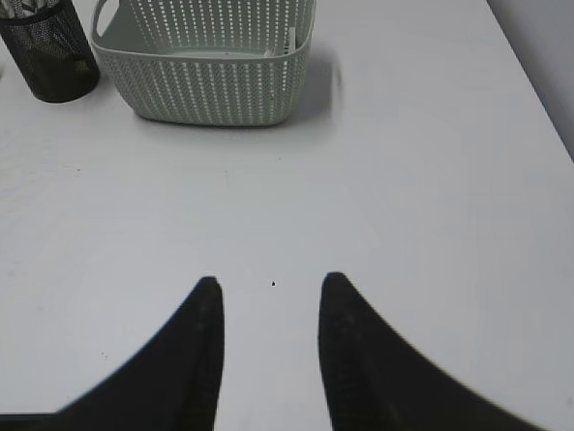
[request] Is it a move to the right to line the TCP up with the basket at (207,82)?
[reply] no
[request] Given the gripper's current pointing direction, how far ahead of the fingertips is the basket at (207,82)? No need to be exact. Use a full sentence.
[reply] Projected onto the approach axis, the distance from the fingertips to the basket at (207,82) comes to 332 mm.
